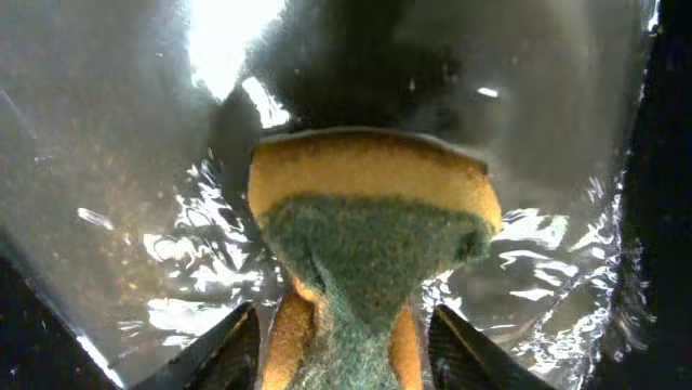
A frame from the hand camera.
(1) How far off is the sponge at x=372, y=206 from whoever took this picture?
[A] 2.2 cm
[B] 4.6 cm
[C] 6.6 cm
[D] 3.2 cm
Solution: [C] 6.6 cm
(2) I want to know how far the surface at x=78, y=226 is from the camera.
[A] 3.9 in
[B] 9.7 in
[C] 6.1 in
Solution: [A] 3.9 in
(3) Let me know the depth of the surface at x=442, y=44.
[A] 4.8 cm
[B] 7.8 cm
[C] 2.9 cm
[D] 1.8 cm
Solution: [B] 7.8 cm
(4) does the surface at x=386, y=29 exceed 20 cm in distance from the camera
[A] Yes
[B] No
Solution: [B] No
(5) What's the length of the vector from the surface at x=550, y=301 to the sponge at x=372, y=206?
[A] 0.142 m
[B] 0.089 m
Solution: [B] 0.089 m
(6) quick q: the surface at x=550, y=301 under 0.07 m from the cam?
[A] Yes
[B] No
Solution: [B] No
